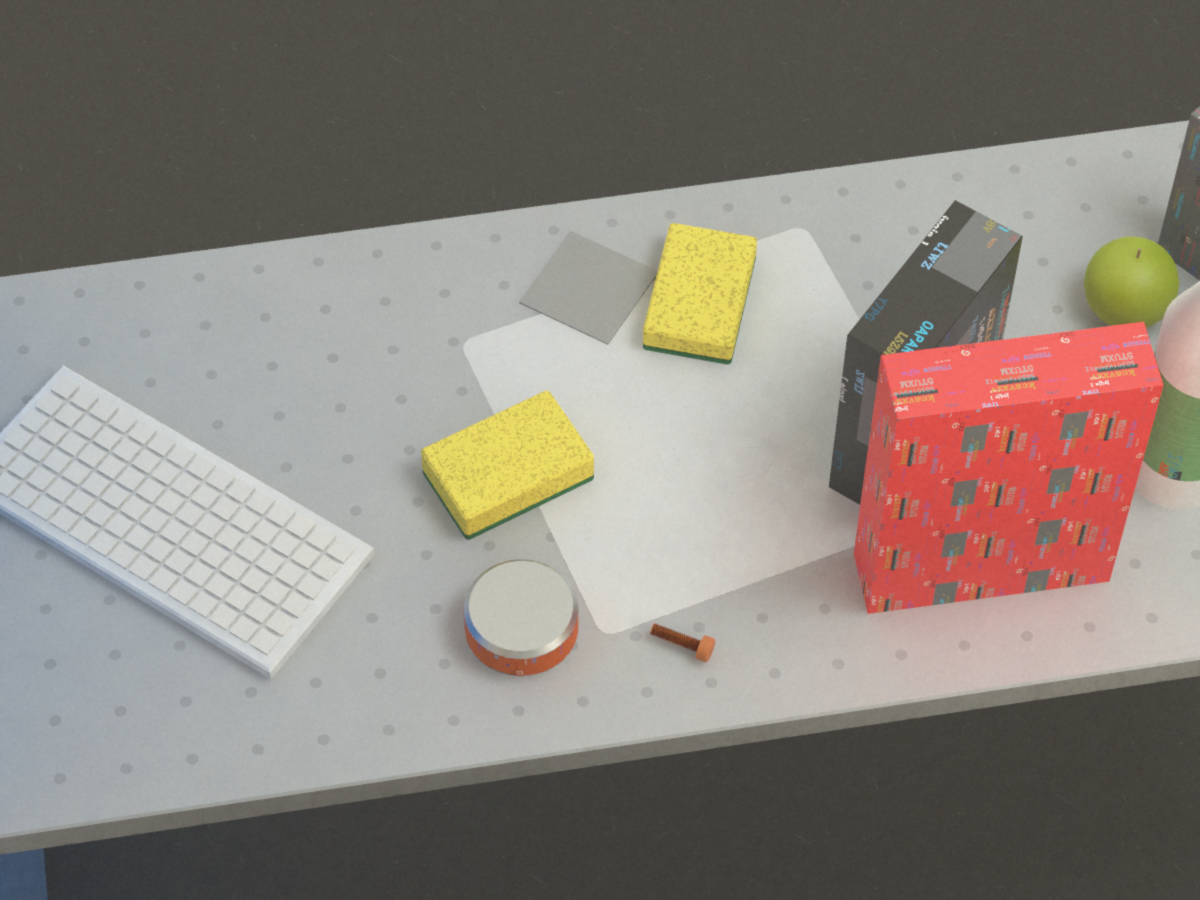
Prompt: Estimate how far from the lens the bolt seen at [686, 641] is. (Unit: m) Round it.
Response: 2.3

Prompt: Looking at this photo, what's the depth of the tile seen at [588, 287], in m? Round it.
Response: 2.5

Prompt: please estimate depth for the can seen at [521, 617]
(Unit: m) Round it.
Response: 2.3

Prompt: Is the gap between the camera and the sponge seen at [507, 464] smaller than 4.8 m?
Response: yep

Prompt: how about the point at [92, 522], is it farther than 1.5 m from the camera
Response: yep

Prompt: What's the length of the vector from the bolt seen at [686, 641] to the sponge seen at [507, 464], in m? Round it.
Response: 0.2

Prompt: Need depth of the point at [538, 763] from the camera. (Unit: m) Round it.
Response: 2.3

